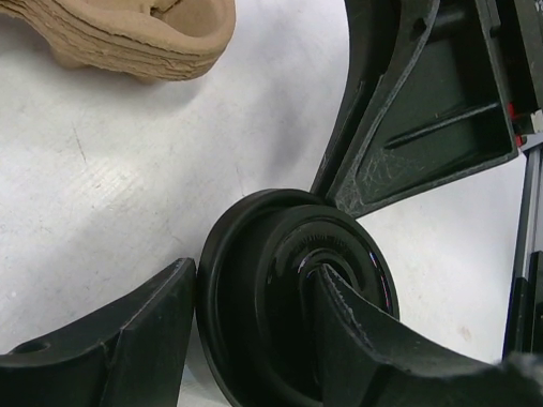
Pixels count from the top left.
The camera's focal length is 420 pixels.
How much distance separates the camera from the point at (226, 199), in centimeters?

Around 26.2 centimeters.

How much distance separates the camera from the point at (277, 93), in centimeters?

Around 31.8 centimeters.

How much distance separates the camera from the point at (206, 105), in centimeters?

Around 27.5 centimeters.

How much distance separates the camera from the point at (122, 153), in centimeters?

Around 23.1 centimeters.

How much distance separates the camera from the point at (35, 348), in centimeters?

Around 7.0 centimeters.

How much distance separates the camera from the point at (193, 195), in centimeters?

Around 24.9 centimeters.

